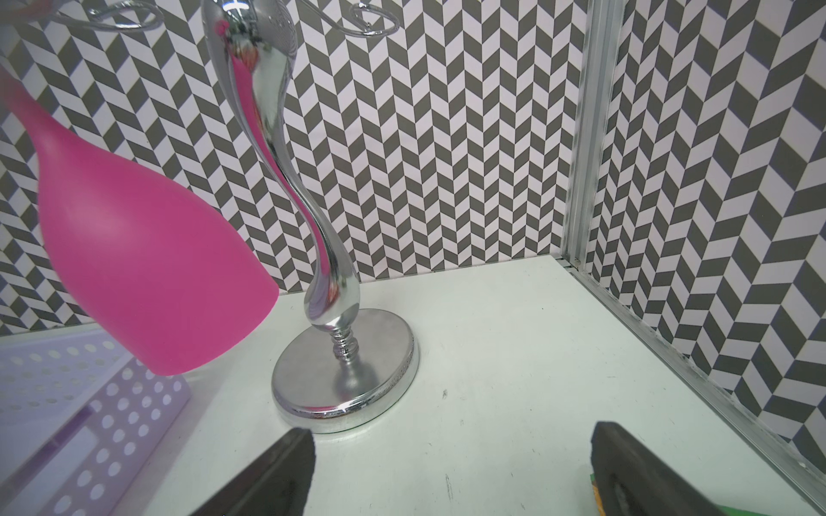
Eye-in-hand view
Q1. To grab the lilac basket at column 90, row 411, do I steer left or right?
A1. left

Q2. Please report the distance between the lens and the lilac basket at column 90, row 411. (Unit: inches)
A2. roughly 7.5 in

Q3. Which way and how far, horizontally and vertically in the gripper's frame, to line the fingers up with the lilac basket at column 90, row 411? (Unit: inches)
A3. left 9.0 in and down 3.0 in

